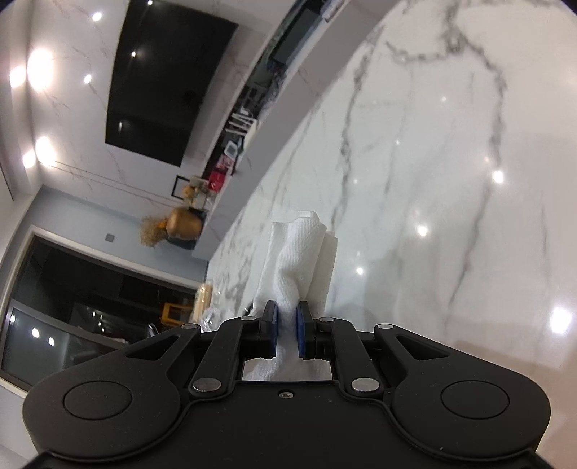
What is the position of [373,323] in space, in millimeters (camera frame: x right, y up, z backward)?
(67, -62, -199)

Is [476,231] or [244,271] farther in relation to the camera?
[244,271]

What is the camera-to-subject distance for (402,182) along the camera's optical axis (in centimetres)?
21.3

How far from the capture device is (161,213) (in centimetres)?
242.8

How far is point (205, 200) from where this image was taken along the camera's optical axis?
216.4 cm

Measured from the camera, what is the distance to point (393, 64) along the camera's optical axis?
0.861ft

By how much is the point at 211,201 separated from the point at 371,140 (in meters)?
2.037

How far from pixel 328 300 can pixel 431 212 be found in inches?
5.20

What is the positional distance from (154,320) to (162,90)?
2.442 m

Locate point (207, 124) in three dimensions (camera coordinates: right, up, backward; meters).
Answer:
(-0.541, 0.812, -1.657)

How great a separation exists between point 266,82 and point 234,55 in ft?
0.886

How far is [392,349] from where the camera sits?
7.2 cm

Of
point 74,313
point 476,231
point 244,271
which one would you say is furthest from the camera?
point 74,313

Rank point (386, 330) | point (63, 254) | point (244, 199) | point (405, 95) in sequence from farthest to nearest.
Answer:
1. point (63, 254)
2. point (244, 199)
3. point (405, 95)
4. point (386, 330)

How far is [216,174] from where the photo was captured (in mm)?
2021

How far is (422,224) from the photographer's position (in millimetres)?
182

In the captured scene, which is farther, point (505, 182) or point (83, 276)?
point (83, 276)

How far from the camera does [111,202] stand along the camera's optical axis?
2.269 m

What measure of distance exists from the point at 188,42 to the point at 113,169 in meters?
1.365

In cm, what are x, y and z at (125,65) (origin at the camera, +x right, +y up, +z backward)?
(-98.4, 108.0, -115.0)

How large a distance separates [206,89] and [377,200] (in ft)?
5.048

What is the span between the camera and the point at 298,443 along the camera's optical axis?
40mm

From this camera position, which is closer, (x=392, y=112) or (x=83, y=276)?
(x=392, y=112)
